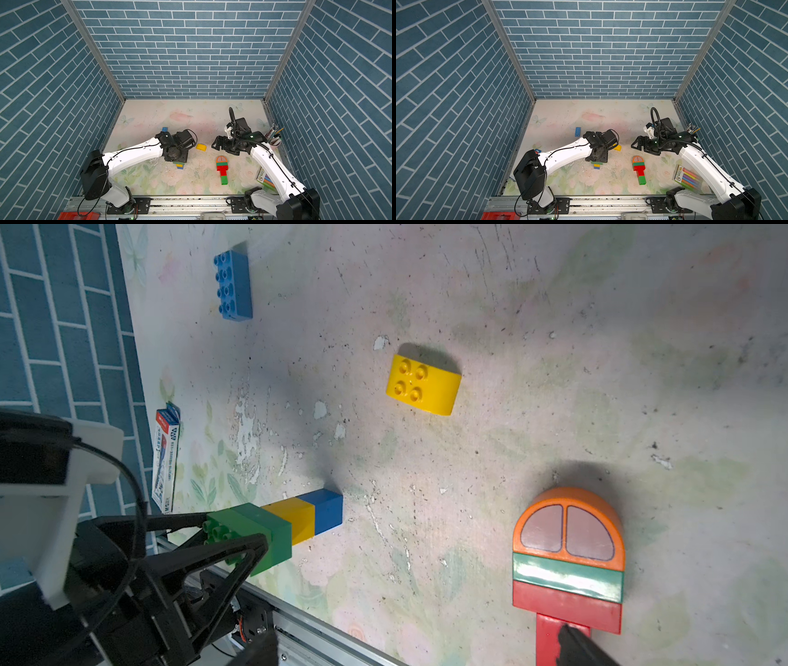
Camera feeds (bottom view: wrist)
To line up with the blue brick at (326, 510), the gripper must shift left.
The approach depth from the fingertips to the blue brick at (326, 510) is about twenty centimetres.
